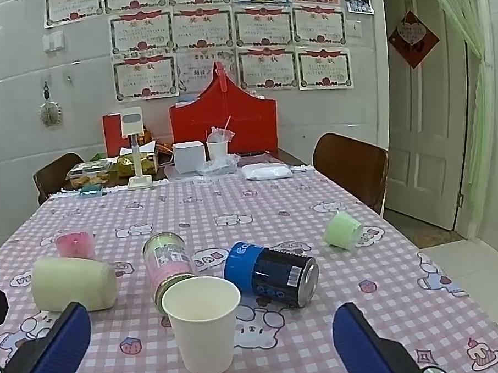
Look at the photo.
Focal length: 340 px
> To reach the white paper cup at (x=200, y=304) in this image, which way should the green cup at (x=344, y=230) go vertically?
Down
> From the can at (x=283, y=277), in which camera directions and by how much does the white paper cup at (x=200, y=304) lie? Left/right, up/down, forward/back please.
Left 3.9 inches, down 0.6 inches, back 2.4 inches
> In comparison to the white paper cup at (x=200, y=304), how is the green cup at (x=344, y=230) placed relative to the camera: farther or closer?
Farther
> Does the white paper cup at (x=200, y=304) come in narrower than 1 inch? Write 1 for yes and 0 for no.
0
